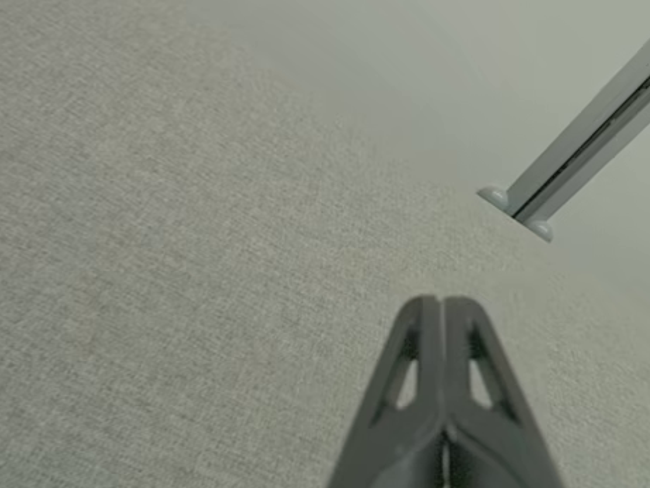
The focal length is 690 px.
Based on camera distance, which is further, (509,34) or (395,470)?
(509,34)

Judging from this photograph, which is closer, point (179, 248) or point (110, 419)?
point (110, 419)

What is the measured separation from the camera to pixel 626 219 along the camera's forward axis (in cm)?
79.1

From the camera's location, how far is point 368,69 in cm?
75.8

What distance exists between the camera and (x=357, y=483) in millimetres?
74

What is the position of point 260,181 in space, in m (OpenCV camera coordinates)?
(-0.028, -0.029, 0.327)

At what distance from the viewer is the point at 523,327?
0.356m

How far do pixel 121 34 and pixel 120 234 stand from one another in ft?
0.470

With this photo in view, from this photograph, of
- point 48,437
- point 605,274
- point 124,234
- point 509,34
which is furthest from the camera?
point 605,274

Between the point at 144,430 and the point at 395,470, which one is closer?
the point at 395,470

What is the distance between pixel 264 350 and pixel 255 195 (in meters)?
0.087

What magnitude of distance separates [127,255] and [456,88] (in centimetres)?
56.6

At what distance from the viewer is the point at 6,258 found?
0.756 feet

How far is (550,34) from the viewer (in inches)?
27.44

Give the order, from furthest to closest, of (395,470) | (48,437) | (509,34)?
(509,34) → (48,437) → (395,470)

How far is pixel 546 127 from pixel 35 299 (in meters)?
0.642

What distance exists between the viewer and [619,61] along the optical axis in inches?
27.37

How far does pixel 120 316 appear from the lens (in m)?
0.236

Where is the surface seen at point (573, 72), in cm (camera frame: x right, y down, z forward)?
(26.7, -18.6, 71.2)

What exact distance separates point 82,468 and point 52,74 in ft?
0.578

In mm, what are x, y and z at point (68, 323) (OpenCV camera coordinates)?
(-76, 24, 225)

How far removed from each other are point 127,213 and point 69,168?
0.087 feet

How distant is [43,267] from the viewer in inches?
9.25
